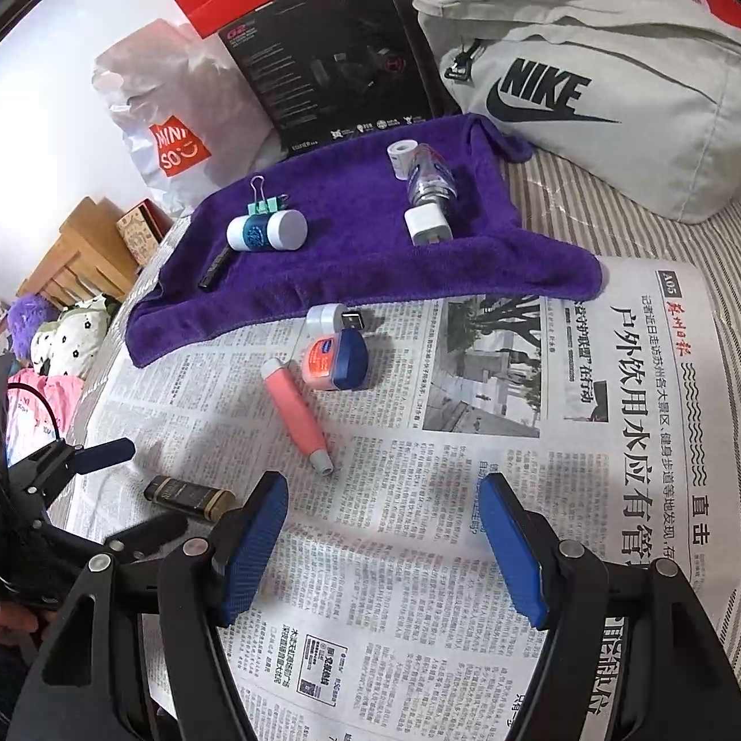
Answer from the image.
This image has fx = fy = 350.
(1) Quick check: the small Vaseline jar wider than 20 mm?
(A) No
(B) Yes
Solution: (B)
(2) Which of the small Vaseline jar and the black stick near x=213, y=268 is at the greater distance from the camera?
(A) the small Vaseline jar
(B) the black stick
Solution: (B)
(3) For the charger and the Miniso bag, whose distance to the camera is larger?
(A) the Miniso bag
(B) the charger
Solution: (A)
(4) how far away is the black stick near x=213, y=268 from the small Vaseline jar near x=334, y=360
(A) 521 mm
(B) 836 mm
(C) 202 mm
(D) 325 mm
Solution: (C)
(5) Need the farther of the white USB stick near x=334, y=320 and the blue-white bottle from the camera.
(A) the white USB stick
(B) the blue-white bottle
Solution: (B)
(6) i need the depth for the pink cutter
(A) 421 mm
(B) 196 mm
Solution: (B)
